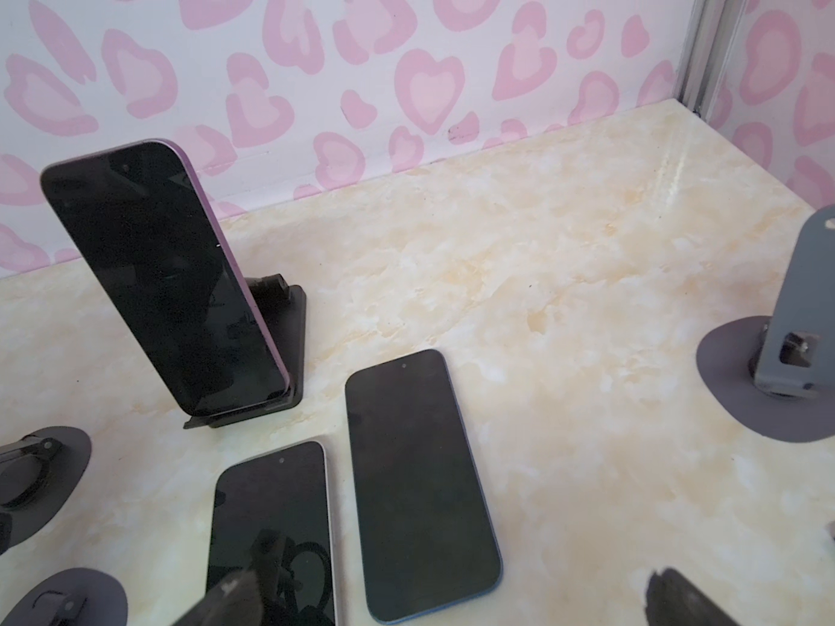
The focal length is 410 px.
If the gripper shifted slightly left, as seen from its camera, would its distance to the purple phone become smaller or larger?
smaller
Assuming grippers parked at each side edge of the image and the closer one picks things up, will the left gripper pick up the purple phone?
yes
To set a cup down right next to the round stand located at (792, 420), which side of the image should it go on, left or right?
right
